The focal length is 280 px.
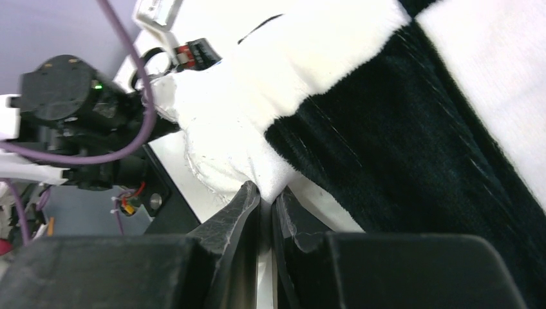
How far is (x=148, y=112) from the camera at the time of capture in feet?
0.904

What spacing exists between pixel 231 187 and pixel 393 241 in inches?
4.85

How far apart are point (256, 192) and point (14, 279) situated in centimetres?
10.1

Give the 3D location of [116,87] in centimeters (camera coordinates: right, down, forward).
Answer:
(-13.9, -6.1, 25.1)

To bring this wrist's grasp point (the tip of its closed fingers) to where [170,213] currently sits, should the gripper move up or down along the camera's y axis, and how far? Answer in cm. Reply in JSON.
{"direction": "down", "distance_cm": 9.1}

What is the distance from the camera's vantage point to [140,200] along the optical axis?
55.4 cm

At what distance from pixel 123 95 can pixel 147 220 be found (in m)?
0.357

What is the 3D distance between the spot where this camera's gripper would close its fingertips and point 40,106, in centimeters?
20.0

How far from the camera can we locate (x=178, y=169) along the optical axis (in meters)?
0.522

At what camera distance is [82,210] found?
0.668 m

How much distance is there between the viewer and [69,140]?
280 mm

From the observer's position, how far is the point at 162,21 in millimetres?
258

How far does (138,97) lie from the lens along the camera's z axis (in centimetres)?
28.1

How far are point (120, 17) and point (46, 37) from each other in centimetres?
15.2

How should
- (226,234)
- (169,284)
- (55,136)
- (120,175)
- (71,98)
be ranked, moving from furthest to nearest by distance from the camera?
(120,175) > (55,136) > (71,98) > (226,234) > (169,284)

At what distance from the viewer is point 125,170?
0.514 meters

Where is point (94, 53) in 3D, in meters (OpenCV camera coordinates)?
(-0.407, -0.233, 0.640)

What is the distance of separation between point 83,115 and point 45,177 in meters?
0.269

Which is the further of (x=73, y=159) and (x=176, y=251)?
(x=73, y=159)

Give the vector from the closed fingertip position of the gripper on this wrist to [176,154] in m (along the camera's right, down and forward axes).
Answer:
(-0.177, -0.018, 0.383)

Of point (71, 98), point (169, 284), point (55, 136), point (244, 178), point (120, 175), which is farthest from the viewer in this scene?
point (120, 175)

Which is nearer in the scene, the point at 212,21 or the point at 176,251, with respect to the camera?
the point at 176,251

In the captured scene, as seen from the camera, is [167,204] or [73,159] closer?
[73,159]

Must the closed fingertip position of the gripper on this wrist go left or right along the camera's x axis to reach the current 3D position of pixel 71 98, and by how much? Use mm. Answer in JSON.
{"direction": "left", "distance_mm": 154}

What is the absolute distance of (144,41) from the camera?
25.41 inches

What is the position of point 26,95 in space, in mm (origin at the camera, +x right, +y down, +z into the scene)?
(-196, -47, 222)

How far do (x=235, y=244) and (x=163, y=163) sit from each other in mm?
519
